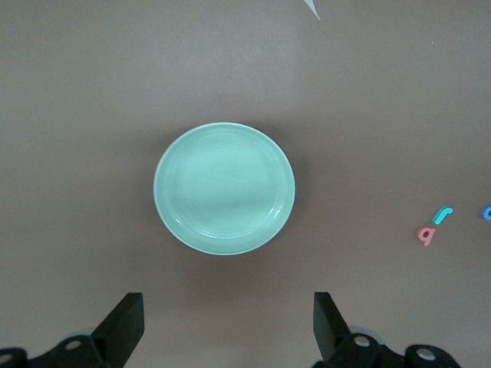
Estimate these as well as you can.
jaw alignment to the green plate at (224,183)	2.4 cm left, 4.4 cm up
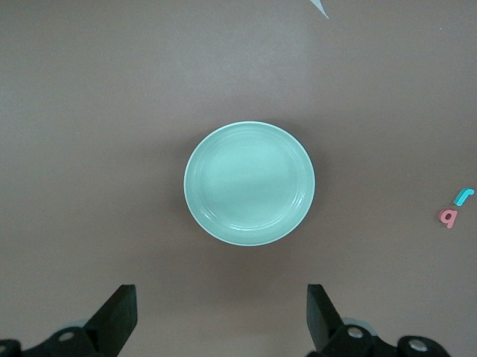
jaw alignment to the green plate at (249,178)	2.3 cm right, 4.1 cm up
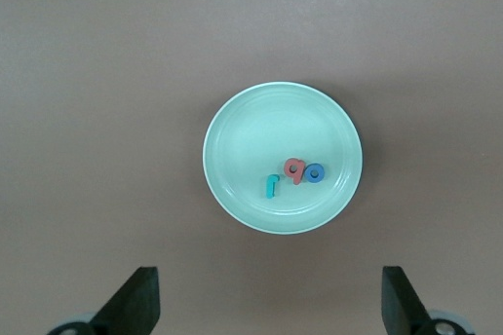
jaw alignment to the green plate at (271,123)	2.0 cm left, 4.5 cm up
